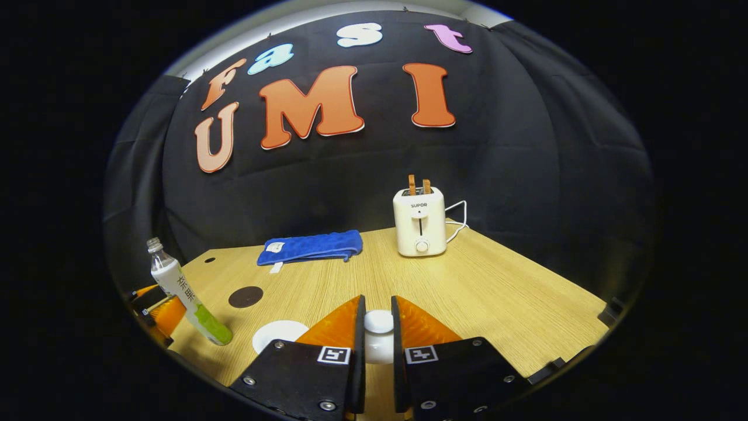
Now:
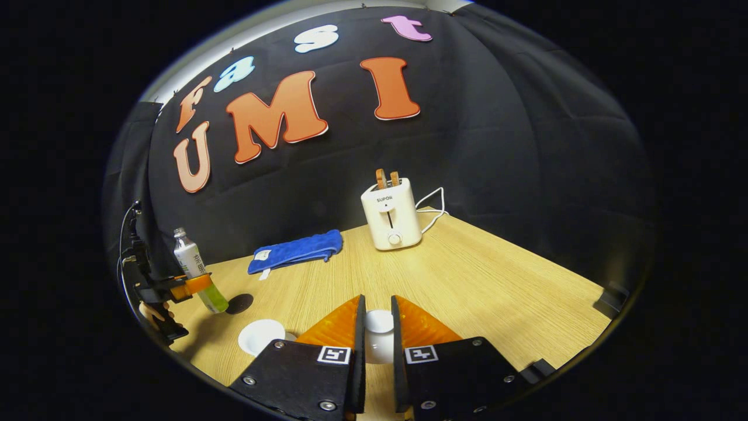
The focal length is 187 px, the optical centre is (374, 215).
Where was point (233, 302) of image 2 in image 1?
[238, 294]
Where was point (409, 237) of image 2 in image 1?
[436, 246]
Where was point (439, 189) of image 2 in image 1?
[462, 202]
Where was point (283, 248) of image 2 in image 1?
[299, 242]
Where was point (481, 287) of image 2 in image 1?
[506, 299]
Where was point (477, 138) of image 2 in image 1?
[505, 155]
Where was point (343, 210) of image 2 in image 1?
[364, 211]
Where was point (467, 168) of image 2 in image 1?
[492, 184]
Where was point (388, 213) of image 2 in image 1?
[420, 220]
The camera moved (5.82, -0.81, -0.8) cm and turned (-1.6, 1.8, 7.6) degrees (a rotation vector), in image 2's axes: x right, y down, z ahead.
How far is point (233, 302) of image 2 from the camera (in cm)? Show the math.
Same point in image 1: (238, 294)
Lens distortion: too large to triangulate
Depth ≈ 33.3 cm
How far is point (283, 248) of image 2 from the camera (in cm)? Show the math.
Same point in image 1: (299, 242)
Lens distortion: too large to triangulate
Depth ≈ 58.8 cm
